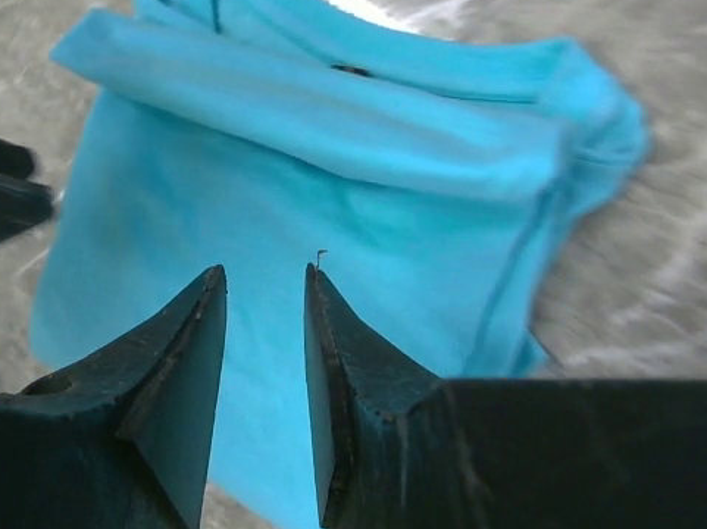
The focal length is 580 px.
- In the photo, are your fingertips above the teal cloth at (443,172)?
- No.
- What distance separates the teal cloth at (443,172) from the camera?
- 18.0 cm.
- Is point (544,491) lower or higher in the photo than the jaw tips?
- Lower.
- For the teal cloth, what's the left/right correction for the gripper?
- 5.5 cm right.
